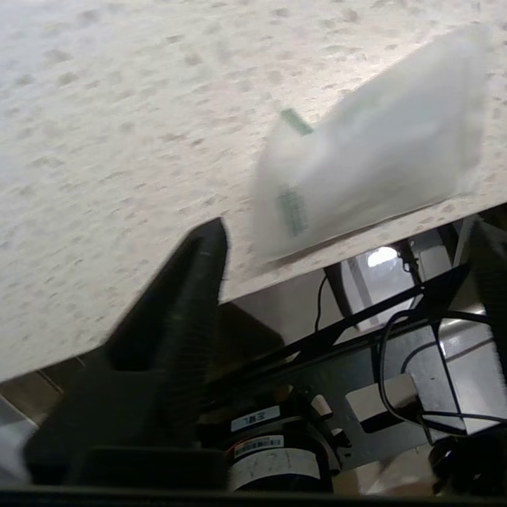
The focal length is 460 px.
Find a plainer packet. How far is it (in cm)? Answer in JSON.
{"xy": [369, 168], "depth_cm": 17.2}
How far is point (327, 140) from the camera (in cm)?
16.6
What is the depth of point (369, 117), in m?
0.166
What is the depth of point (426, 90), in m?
0.164
